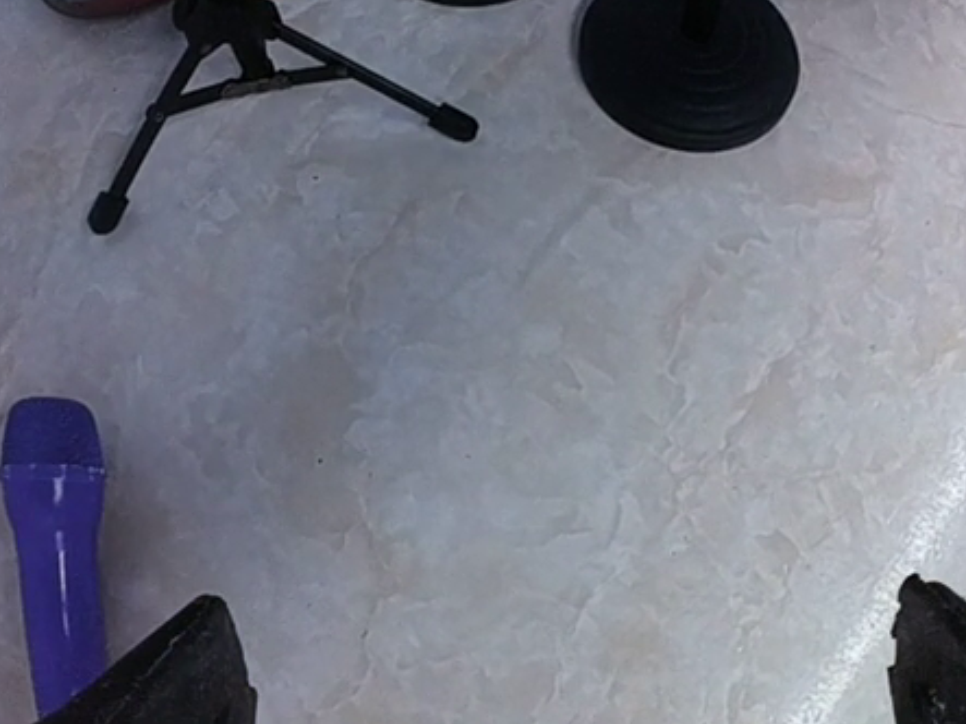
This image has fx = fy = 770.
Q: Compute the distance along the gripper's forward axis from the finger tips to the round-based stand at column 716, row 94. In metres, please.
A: About 0.292 m along the axis.
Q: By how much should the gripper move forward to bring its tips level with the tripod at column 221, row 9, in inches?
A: The tripod at column 221, row 9: 9.8 in.
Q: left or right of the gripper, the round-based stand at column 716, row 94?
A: Right, as far as I can tell.
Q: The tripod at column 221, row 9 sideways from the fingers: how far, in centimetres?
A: It's 14.3 cm left.
